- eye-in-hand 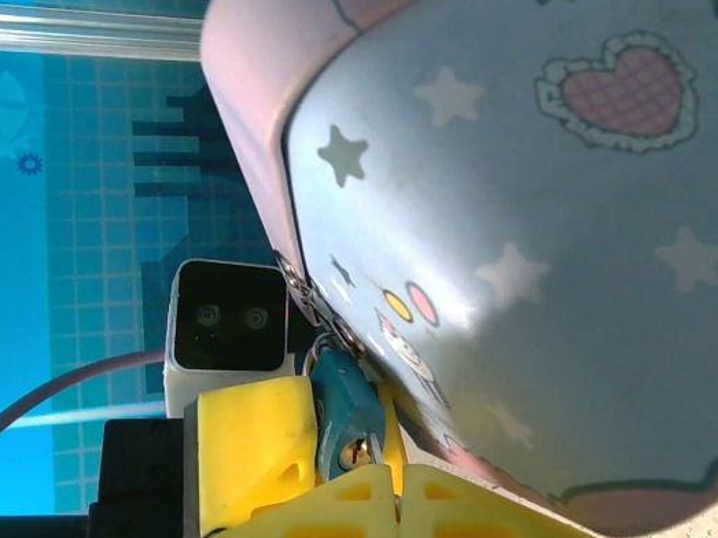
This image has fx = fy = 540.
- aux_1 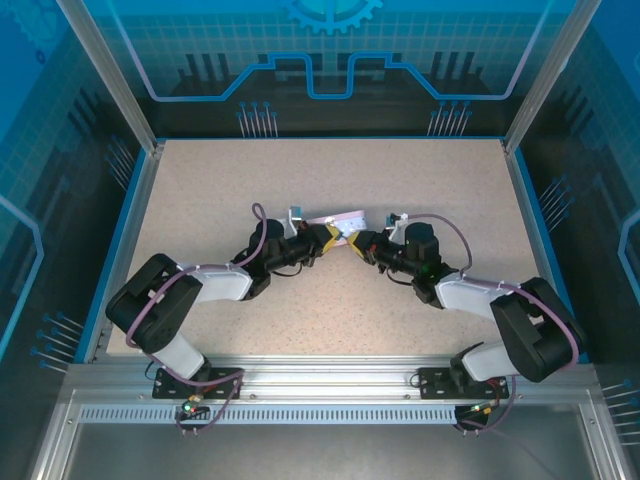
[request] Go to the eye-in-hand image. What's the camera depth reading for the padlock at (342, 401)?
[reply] 11.4 centimetres
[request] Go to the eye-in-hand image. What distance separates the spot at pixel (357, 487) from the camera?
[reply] 7.9 centimetres
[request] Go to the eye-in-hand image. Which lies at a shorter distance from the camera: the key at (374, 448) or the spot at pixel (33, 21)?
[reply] the key at (374, 448)
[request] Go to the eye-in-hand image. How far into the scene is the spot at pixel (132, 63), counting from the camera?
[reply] 76.3 centimetres
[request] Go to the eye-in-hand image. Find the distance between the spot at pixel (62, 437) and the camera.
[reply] 67.5 centimetres
